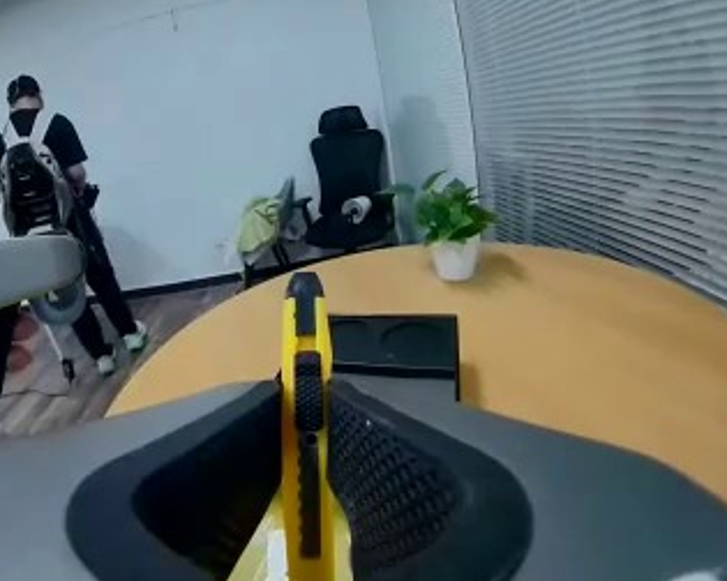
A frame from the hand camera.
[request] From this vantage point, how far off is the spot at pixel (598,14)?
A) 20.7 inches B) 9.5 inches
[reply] A
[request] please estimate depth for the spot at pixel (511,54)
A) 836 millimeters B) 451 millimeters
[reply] A
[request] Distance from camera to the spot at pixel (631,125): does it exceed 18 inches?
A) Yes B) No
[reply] A
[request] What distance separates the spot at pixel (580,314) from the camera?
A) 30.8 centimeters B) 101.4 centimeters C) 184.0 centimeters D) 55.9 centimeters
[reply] D
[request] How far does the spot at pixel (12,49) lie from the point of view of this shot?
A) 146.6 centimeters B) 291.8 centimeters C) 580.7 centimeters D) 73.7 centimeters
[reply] A
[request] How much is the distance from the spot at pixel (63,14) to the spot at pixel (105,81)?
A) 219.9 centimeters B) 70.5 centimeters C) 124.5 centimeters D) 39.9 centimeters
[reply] B
